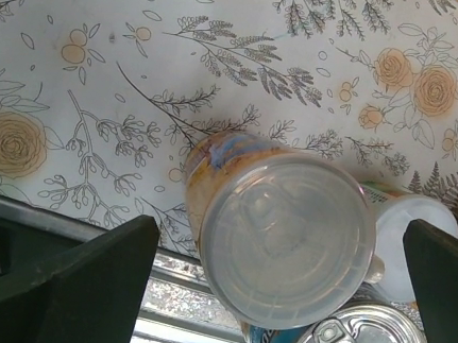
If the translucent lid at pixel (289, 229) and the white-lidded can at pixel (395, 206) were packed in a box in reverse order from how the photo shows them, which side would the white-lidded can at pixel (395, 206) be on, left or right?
left
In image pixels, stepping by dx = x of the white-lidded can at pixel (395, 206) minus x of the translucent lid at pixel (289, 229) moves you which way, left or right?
right
